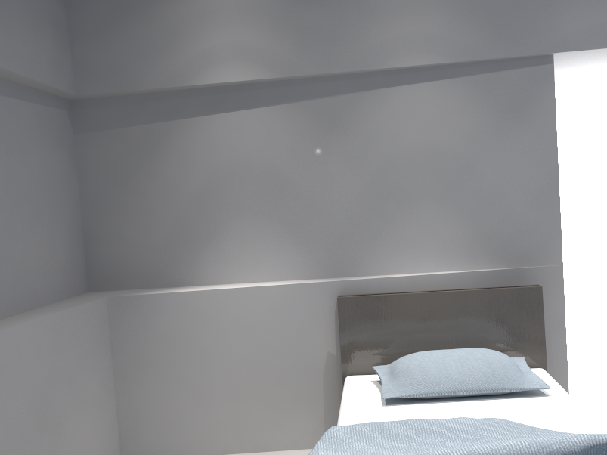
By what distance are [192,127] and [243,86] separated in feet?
1.19

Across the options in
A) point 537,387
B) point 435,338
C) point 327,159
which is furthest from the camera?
point 327,159

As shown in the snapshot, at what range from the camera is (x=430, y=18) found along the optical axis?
3536mm

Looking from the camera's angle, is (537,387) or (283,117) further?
(283,117)

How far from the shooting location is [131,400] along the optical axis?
356 centimetres

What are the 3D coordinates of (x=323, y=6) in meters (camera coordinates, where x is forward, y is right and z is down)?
(3.57, 0.10, -1.16)

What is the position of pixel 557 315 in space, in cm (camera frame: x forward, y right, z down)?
(357, 135, 47)

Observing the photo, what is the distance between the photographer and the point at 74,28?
12.1 feet

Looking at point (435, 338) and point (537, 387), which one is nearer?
point (537, 387)

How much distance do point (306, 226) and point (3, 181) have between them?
5.06 feet

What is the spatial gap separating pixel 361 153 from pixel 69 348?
1.79m

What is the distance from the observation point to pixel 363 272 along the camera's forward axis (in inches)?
145

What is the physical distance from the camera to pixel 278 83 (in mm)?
3685

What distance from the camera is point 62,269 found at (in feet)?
11.7

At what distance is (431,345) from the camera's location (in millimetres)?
3420

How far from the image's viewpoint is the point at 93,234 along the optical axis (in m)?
3.83

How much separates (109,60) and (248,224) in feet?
3.84

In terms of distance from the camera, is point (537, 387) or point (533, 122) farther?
point (533, 122)

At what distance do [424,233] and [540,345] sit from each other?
0.82 meters

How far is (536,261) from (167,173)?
81.5 inches

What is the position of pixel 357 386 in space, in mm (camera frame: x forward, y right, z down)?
(3204, 262, 765)

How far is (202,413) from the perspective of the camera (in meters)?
3.57

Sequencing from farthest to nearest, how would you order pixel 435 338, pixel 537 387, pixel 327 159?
pixel 327 159
pixel 435 338
pixel 537 387
